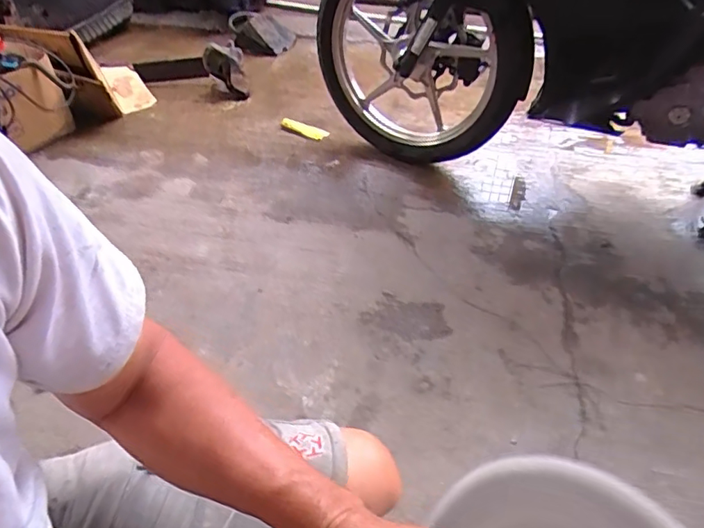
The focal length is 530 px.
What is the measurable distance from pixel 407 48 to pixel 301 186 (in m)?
0.43

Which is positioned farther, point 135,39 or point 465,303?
point 135,39

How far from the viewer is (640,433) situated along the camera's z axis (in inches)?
34.64

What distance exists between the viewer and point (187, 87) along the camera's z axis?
5.569 feet

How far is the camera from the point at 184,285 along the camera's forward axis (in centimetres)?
113.3

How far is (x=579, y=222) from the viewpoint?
4.243ft

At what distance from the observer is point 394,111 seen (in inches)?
68.39

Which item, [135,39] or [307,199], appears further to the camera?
[135,39]

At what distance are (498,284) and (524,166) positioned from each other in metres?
0.50

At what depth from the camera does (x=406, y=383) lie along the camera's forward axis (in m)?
0.97

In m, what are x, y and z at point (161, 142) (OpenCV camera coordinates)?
(-0.548, -0.351, 1.531)

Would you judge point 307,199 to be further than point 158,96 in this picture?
No

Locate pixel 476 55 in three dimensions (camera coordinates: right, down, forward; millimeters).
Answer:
(296, -495, 1266)

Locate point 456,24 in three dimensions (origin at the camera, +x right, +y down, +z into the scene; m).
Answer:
(0.247, -0.562, 1.250)

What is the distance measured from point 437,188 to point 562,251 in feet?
1.17

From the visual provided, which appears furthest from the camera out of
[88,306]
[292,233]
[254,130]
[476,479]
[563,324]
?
[254,130]

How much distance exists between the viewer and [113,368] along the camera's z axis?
0.39m

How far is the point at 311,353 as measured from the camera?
1015mm

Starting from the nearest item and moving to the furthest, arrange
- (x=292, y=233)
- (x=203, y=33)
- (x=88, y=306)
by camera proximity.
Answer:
(x=88, y=306) < (x=292, y=233) < (x=203, y=33)

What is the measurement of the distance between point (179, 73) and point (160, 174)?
48.5 centimetres

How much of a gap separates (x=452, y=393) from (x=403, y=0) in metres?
0.81

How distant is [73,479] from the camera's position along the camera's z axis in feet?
1.66

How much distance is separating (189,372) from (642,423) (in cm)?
79.0
